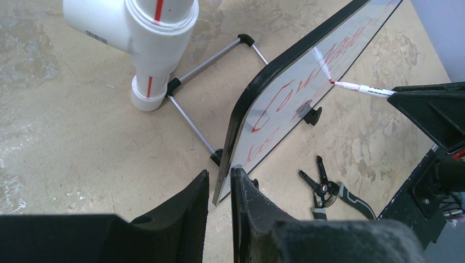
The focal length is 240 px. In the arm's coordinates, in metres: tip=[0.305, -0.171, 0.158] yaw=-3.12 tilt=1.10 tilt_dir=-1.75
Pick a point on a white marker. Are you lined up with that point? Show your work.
White marker: pixel (362, 89)
Spot straight below the gripper: (183, 179)
Offset right in the picture ≈ 0.185 m
Offset up in the picture ≈ 0.103 m
Picture right, in the arm's axes = (cos(yaw), sin(yaw)) = (cos(-3.12), sin(-3.12)) = (-1.000, -0.022)
Picture up, in the arm's axes = (-sin(yaw), cos(yaw)) = (0.022, -1.000)
Move = offset right · picture right + offset up · picture up = 0.185 · (-1.000, -0.022) + 0.103 · (0.022, -1.000) = (-0.183, -0.107) m
Target = tip + move = (0.305, -0.171) + (-0.183, -0.107) = (0.122, -0.278) m
Length of the move = √((-0.183)² + (-0.107)²) = 0.212 m
Lined up (within 0.02 m)? 0.212 ≥ 0.02, so no
